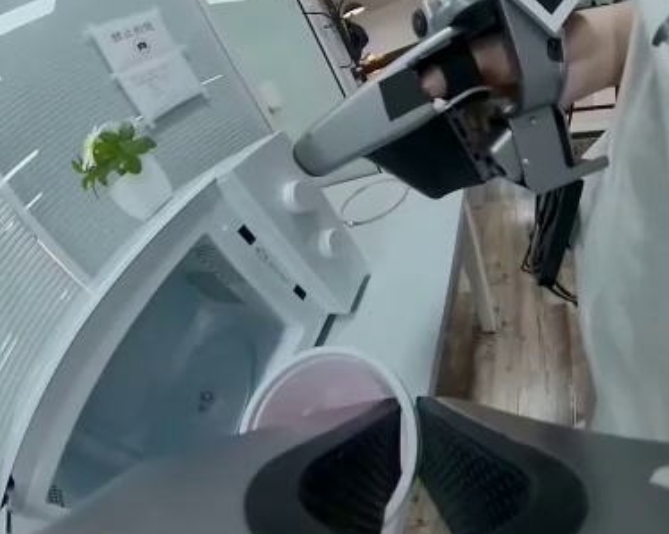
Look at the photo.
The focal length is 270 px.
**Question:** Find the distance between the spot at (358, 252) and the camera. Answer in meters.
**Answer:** Around 0.421 meters

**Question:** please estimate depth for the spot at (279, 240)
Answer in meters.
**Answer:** Around 0.312 meters

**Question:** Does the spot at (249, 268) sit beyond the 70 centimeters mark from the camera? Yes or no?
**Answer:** No

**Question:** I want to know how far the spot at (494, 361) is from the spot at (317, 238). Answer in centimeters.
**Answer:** Around 91.9 centimeters

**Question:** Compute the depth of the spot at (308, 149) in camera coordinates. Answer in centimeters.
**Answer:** Around 14.2 centimeters

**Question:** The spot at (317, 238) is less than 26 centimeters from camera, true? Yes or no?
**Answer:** No

